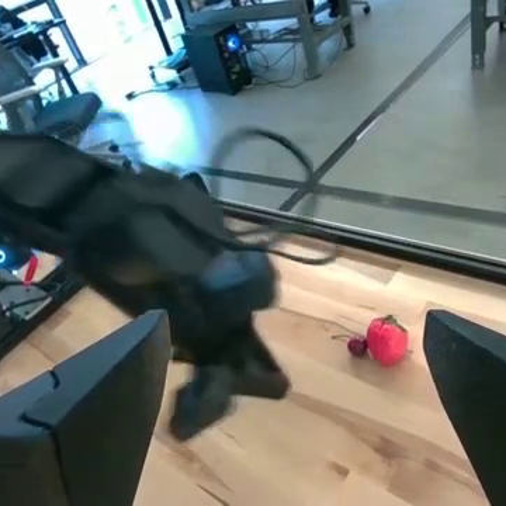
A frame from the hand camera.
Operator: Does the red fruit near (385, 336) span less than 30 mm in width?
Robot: no
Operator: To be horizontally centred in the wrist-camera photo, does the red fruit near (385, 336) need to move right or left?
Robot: left
